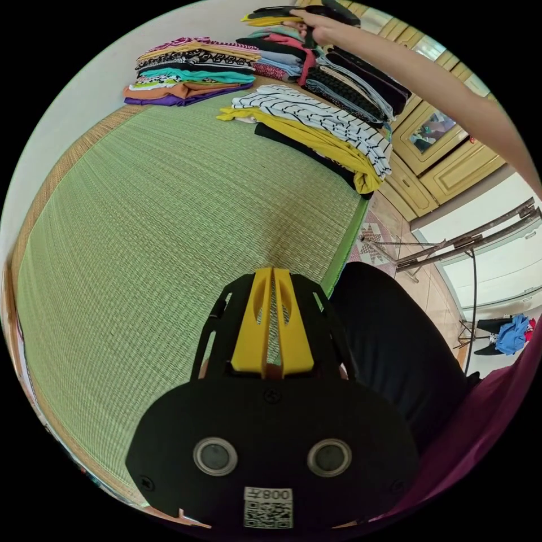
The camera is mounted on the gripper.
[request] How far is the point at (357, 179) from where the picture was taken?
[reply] 35.4 centimetres, roughly.
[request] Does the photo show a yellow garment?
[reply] Yes.
